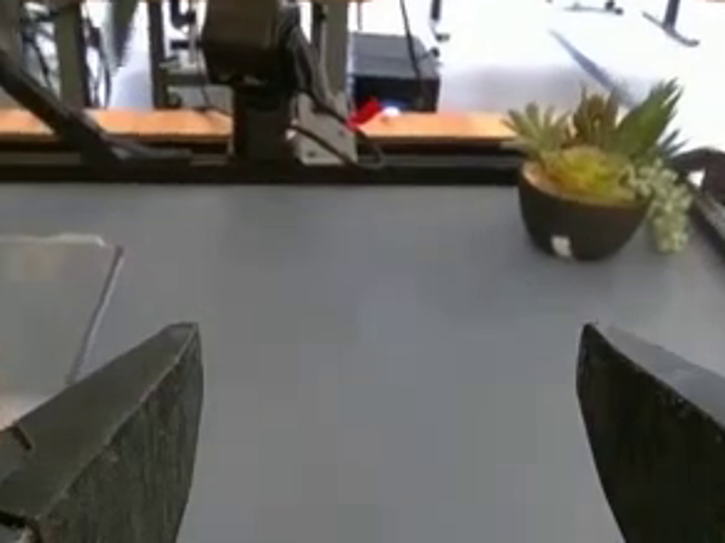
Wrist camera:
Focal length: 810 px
In the depth comparison of point (391, 197) and point (584, 157), the closer one is point (584, 157).
The range from the camera to point (378, 261) is 24.6 inches.
In the real scene, point (93, 328) and point (73, 484) are separated by 19.3 inches, point to point.
Relative to the camera, point (93, 328) sits at a depth of 20.8 inches.
